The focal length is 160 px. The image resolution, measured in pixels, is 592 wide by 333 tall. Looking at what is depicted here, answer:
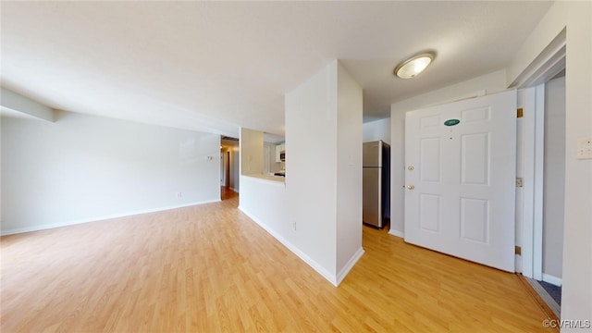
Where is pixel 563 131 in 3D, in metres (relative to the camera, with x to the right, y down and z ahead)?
(2.44, -0.32, 1.49)

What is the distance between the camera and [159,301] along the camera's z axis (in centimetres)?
140

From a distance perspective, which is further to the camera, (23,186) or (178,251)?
(23,186)

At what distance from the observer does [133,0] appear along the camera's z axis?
994 mm

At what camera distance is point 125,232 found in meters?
2.87

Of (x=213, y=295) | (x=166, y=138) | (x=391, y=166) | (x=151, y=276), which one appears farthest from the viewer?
(x=166, y=138)

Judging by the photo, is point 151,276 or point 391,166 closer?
point 151,276

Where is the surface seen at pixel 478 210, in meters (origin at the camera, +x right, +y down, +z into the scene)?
(2.08, 0.50, 1.85)

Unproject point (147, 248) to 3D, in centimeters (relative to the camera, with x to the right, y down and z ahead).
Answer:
(-210, 116, 230)

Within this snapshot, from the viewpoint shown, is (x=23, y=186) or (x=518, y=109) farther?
(x=23, y=186)

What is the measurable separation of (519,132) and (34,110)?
261 inches

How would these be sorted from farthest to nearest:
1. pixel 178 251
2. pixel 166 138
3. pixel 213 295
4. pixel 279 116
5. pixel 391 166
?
pixel 166 138 → pixel 279 116 → pixel 391 166 → pixel 178 251 → pixel 213 295

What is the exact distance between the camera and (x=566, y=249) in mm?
958

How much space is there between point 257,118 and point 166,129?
8.73 ft

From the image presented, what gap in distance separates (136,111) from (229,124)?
5.46 ft

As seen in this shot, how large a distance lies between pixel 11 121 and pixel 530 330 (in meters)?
6.99

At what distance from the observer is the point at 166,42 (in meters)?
1.34

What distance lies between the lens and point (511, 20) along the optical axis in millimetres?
1176

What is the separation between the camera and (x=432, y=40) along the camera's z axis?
1334mm

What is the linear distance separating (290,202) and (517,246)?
2459 millimetres

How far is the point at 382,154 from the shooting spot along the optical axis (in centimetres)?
303

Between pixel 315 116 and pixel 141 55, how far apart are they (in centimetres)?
173

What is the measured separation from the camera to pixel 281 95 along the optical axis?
7.79 ft
